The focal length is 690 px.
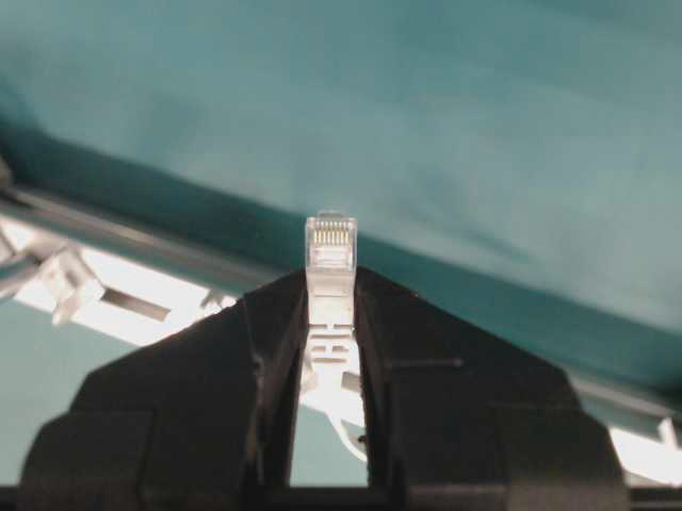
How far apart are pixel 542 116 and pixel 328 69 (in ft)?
0.215

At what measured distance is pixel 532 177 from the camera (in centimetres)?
20.5

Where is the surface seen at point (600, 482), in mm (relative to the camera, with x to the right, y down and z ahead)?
(26, 22, 69)

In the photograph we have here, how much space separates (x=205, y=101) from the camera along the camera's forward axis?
228mm

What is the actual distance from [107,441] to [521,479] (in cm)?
4.3

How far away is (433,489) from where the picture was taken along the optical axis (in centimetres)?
6.8

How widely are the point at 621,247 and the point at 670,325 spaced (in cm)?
2.9

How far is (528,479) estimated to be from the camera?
0.069 meters

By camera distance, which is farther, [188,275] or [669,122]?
[188,275]

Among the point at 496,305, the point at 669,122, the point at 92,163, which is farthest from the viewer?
the point at 92,163

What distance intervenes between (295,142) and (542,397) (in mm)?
156

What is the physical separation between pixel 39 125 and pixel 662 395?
0.230 m

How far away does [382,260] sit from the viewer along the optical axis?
22.8 cm

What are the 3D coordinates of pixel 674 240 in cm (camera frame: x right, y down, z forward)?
(9.7, -0.7, 19.9)

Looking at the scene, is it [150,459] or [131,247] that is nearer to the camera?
[150,459]

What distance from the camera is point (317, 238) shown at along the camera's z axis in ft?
0.504

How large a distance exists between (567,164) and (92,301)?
0.156 metres

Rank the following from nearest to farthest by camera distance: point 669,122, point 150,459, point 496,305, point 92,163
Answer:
point 150,459 → point 669,122 → point 496,305 → point 92,163

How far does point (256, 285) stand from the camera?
226 millimetres

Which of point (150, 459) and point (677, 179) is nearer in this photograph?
point (150, 459)

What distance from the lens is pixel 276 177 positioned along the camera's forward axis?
0.229 meters

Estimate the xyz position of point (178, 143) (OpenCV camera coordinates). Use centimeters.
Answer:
(-5.4, -4.2, 23.6)

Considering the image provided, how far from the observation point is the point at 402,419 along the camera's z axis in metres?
0.078
